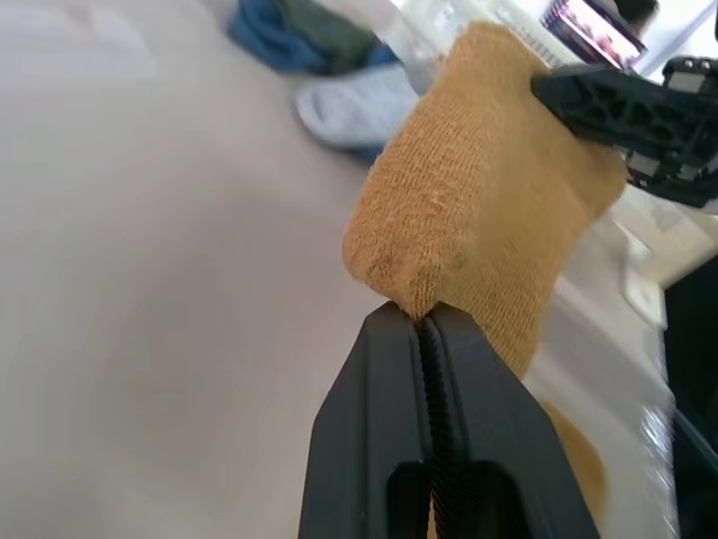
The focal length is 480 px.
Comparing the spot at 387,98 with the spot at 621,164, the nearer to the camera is the spot at 621,164.
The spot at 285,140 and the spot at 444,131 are 18 cm apart.
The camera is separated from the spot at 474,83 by 15 cm.
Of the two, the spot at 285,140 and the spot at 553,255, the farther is the spot at 285,140.
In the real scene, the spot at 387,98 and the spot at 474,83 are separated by 20 cm, point to point.
